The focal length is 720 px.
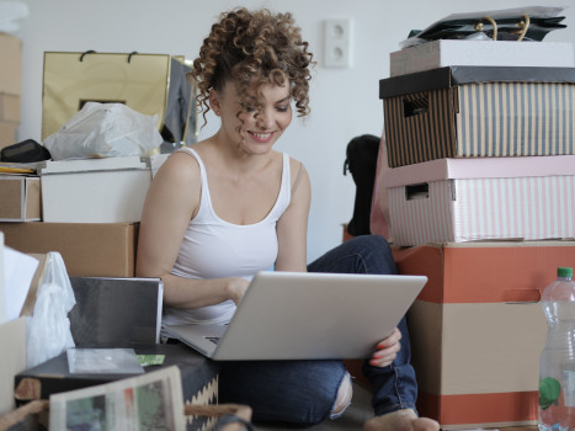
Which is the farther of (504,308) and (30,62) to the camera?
(30,62)

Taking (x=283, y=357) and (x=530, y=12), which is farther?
(x=530, y=12)

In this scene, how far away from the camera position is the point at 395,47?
91.3 inches

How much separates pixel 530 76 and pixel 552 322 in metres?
0.46

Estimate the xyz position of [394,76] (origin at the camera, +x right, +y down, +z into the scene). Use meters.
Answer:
(0.22, -0.29, 1.52)

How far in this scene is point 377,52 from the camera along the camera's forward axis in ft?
7.60

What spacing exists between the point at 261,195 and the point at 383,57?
1048 millimetres

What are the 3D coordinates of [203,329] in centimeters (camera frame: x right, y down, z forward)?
(-15, 21, 132)

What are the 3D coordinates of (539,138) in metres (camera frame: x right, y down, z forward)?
(0.48, -0.15, 1.41)

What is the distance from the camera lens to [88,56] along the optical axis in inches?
71.5

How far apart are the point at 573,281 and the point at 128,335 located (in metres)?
0.84

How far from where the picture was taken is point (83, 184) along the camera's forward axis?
1.38 m

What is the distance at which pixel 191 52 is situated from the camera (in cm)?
232

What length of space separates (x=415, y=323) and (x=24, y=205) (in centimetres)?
79

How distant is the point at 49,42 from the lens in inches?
91.6

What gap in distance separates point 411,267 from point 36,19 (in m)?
1.56

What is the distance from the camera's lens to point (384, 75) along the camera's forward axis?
7.60 ft

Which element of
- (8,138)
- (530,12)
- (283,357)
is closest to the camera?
(283,357)

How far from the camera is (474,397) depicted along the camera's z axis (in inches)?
53.6

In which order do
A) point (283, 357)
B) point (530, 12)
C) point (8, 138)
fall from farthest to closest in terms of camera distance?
point (8, 138)
point (530, 12)
point (283, 357)

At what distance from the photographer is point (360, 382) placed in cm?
162

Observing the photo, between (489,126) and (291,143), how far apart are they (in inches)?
40.4

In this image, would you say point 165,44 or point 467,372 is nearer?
point 467,372
